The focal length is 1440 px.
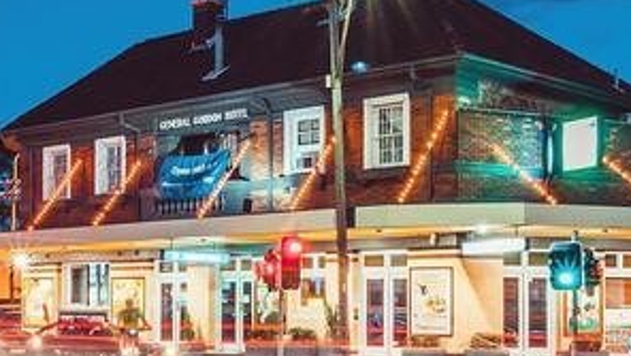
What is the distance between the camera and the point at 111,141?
150 ft

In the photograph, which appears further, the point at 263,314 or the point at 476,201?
the point at 263,314

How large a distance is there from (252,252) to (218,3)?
1013cm

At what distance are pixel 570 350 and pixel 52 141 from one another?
19.9 m

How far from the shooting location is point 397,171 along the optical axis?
3696 centimetres

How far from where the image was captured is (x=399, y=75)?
3695 cm

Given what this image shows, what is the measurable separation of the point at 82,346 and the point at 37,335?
1.30 m

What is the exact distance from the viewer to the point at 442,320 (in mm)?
36440

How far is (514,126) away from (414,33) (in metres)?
4.02

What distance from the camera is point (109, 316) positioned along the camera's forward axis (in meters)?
45.6

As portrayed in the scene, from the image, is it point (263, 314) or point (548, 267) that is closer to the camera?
point (548, 267)

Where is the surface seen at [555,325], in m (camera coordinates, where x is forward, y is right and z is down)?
(36.24, 6.10, 3.75)

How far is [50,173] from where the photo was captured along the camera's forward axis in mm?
47959

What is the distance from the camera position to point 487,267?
3595cm

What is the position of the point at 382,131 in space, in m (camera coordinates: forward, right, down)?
(37.92, 1.77, -1.24)

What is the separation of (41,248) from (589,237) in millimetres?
18548

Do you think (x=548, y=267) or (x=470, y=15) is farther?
(x=470, y=15)

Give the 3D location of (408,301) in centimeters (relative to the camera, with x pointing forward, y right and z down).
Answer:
(3739, 241, 322)

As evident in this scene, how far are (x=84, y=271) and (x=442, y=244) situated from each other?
1590 cm

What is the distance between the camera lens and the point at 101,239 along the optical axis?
142ft

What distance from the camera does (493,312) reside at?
35.8 metres
